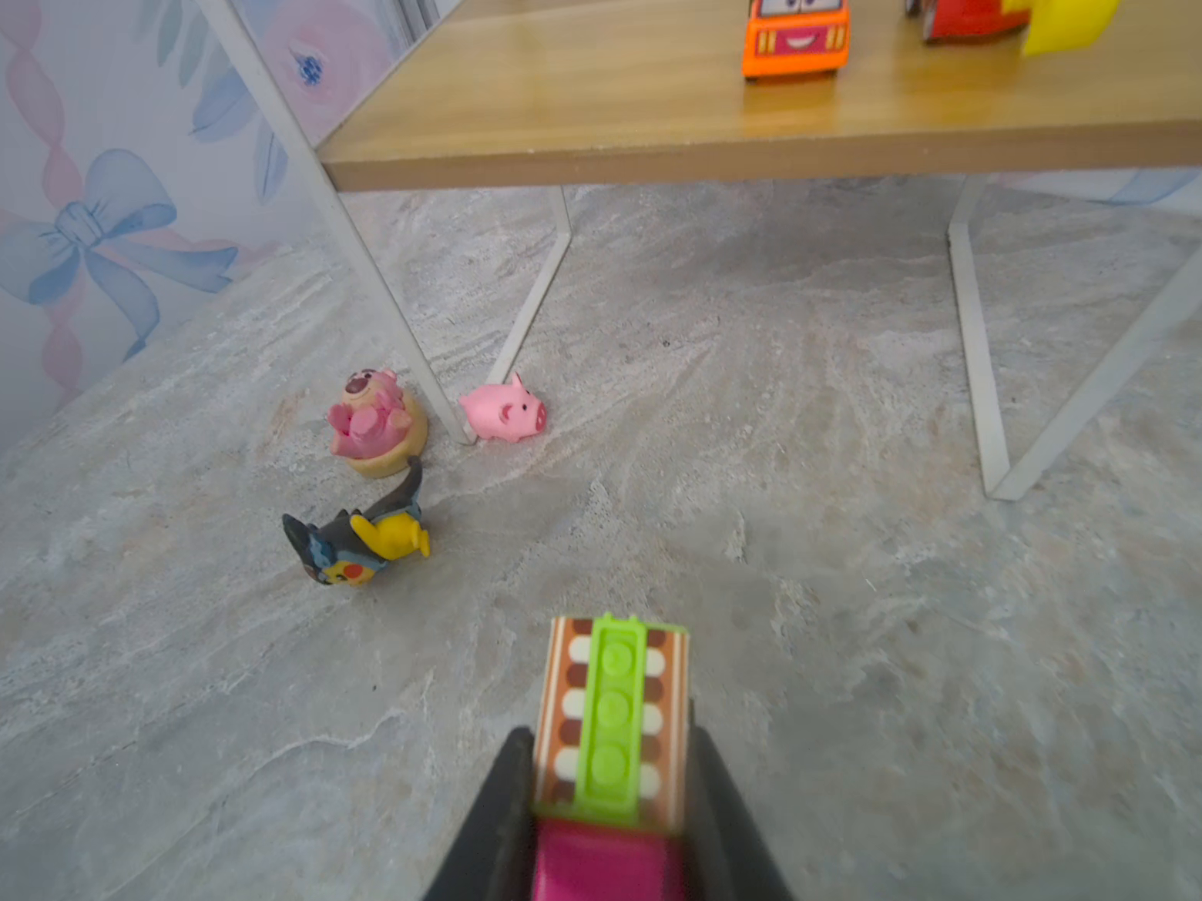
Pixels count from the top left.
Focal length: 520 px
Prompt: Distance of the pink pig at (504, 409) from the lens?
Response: About 29.5 centimetres from the camera.

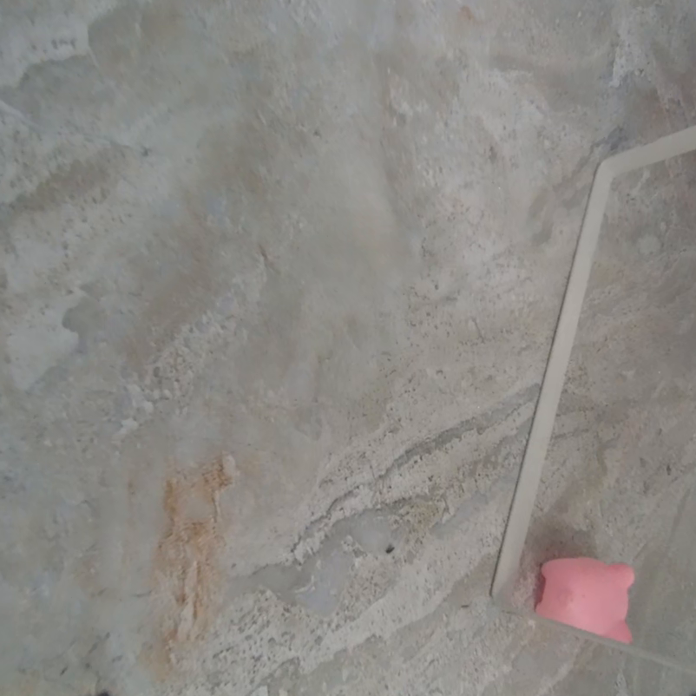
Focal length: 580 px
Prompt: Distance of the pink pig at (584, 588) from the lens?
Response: About 23.8 centimetres from the camera.

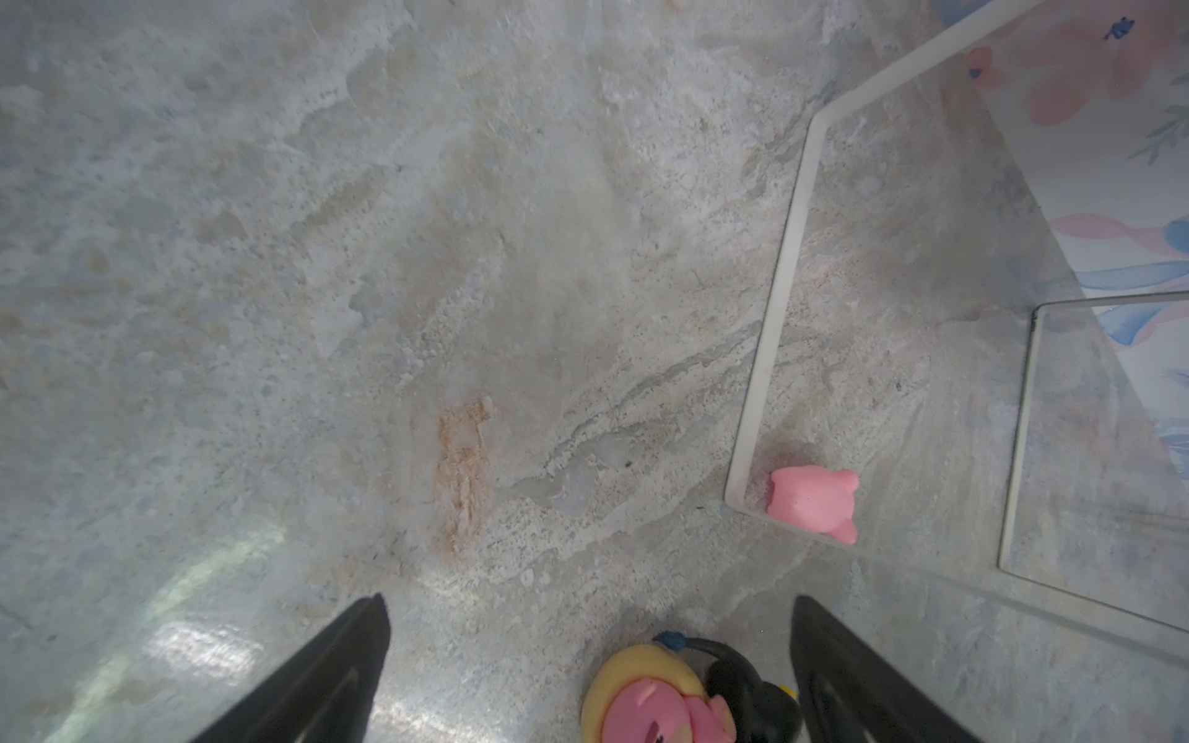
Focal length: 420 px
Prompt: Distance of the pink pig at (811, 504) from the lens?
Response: About 19.7 centimetres from the camera.

